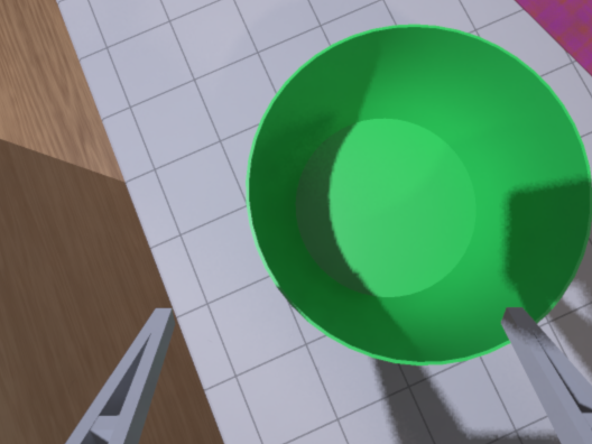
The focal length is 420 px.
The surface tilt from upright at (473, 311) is 10 degrees.
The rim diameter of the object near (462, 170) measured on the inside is 13.2 cm.
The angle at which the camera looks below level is 85 degrees.
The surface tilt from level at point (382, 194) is 0 degrees.
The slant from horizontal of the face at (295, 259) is 71 degrees.
